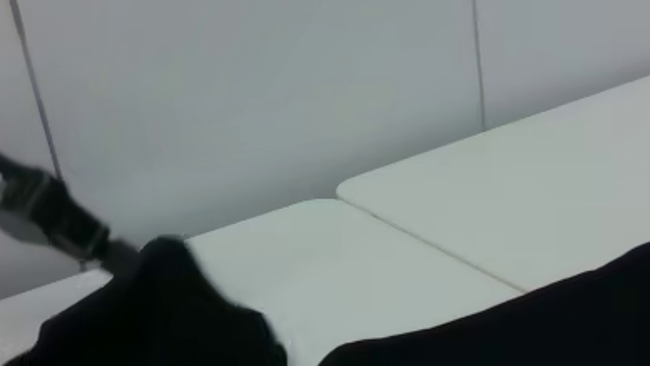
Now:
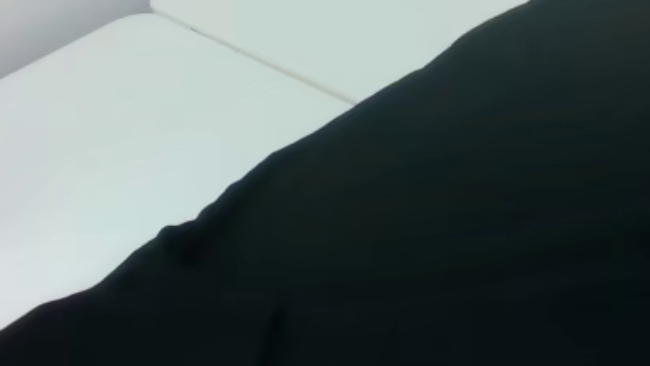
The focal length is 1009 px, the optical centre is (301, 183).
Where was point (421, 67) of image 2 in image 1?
[591, 270]
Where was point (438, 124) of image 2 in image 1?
[606, 318]
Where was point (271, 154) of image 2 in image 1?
[443, 323]
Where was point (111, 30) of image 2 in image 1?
[297, 208]
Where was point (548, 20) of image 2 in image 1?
out of view
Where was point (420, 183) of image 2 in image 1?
[587, 364]
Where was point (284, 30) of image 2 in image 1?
[459, 226]
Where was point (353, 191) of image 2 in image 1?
[521, 362]
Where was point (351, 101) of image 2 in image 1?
[521, 289]
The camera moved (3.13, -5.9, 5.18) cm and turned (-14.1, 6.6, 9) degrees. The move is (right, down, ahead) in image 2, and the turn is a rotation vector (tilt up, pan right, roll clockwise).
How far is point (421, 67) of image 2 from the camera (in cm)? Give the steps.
Same point in image 1: (591, 270)
Lens distortion: small
Corrected for the turn = (591, 270) rotated by (14.1, -6.6, -9) degrees = (462, -15)
Disparity in y = -15 - 67 = -82 px
Pixels from centre = -15 - 183 = -198 px
Depth = (focal length * move down - pixels from centre * move ahead) / disparity = (1009 * (-5.9) - (-198) * 5.18) / (-82) = (-5953.1 - (-1025.64)) / (-82) = -4927.46 / (-82) = 60.1 cm
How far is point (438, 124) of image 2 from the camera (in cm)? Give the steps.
Same point in image 1: (606, 318)
Lens distortion: small
Corrected for the turn = (606, 318) rotated by (14.1, -6.6, -9) degrees = (481, 30)
Disparity in y = 30 - 124 = -94 px
Pixels from centre = 30 - 183 = -153 px
Depth = (focal length * move down - pixels from centre * move ahead) / disparity = (1009 * (-5.9) - (-153) * 5.18) / (-94) = (-5953.1 - (-792.54)) / (-94) = -5160.56 / (-94) = 54.9 cm
